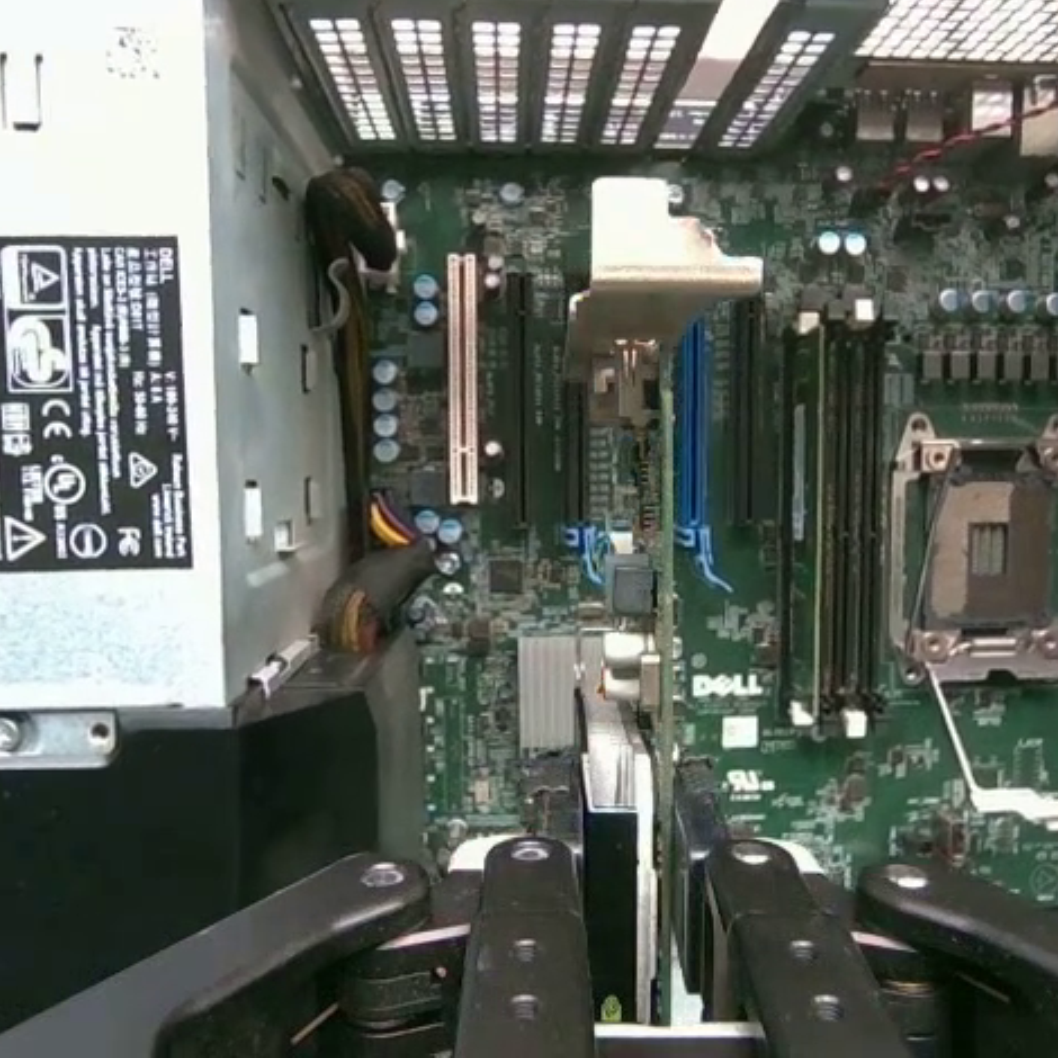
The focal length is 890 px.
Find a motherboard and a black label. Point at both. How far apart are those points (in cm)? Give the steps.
Motherboard: pixel (897, 500), depth: about 33.1 cm
Black label: pixel (46, 336), depth: about 16.9 cm
Gap in the image plane: about 22.4 cm
Depth gap = 33.1 - 16.9 = 16.2 cm
Straight-line distance = sqrt(gap in the image plane^2 + depth gap^2) = sqrt(22.4^2 + 16.2^2) = 27.6 cm
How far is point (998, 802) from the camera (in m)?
0.292
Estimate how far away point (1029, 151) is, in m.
0.297
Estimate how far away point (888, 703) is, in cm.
33.7
